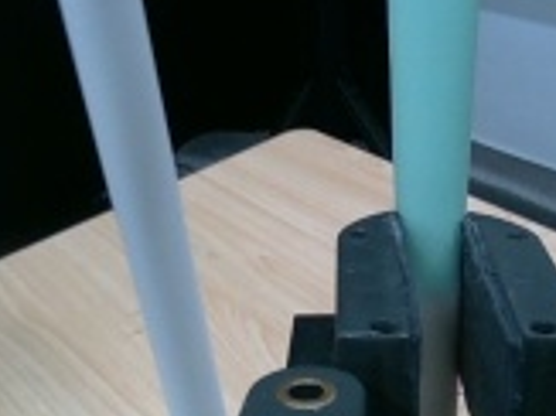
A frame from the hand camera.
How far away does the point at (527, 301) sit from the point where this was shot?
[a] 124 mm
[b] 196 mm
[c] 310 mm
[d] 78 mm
[d]
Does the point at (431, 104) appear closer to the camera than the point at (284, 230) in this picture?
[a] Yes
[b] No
[a]
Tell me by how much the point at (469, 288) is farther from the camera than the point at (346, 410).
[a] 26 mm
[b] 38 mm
[a]
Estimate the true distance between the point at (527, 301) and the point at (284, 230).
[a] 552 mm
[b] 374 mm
[a]
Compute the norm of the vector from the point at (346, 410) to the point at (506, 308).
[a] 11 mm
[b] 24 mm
[b]
